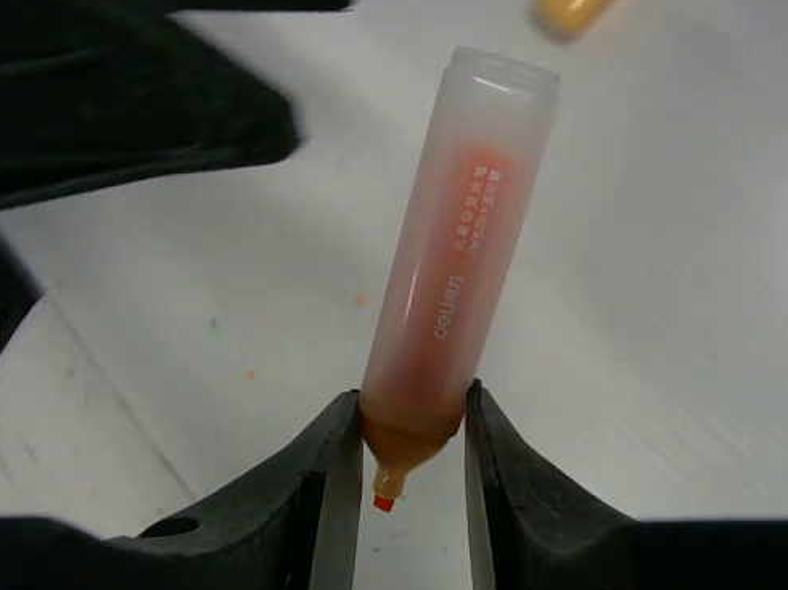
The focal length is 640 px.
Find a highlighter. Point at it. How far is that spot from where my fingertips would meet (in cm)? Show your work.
Where the fingertips would meet: at (415, 402), depth ≈ 14.9 cm
Highlighter: at (459, 235), depth ≈ 12.5 cm
Forward = object depth − fingertip depth = 12.5 − 14.9 = -2.4 cm
Right of the fingertips ≈ 0.9 cm
Down from the fingertips ≈ -3.6 cm
Distance = √(forward² + right² + down²) = √((-2.4)² + 0.9² + (-3.6)²) = 4.4 cm
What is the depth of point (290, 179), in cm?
30.8
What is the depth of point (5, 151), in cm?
11.5
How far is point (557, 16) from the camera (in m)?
0.245
